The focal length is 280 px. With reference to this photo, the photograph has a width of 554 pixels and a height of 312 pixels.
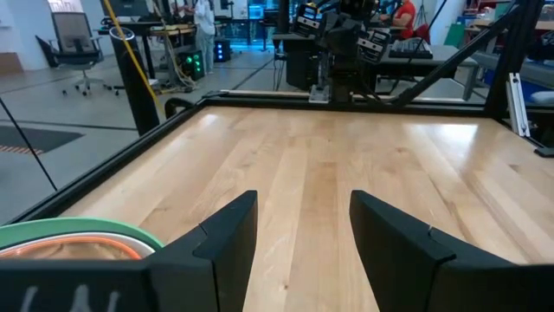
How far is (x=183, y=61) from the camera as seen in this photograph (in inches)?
189.81

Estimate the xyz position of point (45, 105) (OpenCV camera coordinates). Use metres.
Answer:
(-3.239, -0.744, 3.838)

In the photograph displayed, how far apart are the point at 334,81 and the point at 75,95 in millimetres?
4898

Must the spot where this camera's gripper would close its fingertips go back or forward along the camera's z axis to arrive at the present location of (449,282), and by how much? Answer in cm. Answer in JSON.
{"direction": "back", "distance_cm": 5.6}

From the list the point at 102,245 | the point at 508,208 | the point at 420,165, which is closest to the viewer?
the point at 102,245

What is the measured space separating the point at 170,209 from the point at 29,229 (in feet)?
0.47

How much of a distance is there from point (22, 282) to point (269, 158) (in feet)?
1.51

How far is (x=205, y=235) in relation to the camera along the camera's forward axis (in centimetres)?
6.9

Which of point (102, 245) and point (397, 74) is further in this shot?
point (397, 74)

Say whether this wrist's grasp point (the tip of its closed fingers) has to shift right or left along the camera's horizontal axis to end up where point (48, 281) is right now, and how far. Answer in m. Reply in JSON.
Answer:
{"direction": "left", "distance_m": 0.039}

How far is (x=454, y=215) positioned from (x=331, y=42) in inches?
13.28

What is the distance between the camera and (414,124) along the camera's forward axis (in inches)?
25.19

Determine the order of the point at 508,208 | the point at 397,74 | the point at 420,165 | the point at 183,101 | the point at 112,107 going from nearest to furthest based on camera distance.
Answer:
the point at 508,208 → the point at 420,165 → the point at 183,101 → the point at 397,74 → the point at 112,107

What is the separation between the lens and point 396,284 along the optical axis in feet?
0.24

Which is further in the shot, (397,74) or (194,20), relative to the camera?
(194,20)

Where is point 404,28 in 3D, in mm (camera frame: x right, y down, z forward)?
(1520, -1585, 3372)

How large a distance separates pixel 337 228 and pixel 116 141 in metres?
2.93

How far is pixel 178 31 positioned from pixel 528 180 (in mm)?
5110

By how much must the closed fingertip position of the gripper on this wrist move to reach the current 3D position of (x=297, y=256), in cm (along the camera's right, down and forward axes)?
(0.9, 8.3, 18.6)

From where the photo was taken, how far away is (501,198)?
37.9cm

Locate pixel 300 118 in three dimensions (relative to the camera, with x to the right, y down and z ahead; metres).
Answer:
(0.052, -0.099, 0.687)

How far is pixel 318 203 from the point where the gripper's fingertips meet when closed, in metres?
0.28

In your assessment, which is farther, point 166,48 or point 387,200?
point 166,48

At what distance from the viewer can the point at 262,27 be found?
584.6 cm

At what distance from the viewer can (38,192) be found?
6.525 feet

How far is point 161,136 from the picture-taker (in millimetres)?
581

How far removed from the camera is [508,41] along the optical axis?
60.0cm
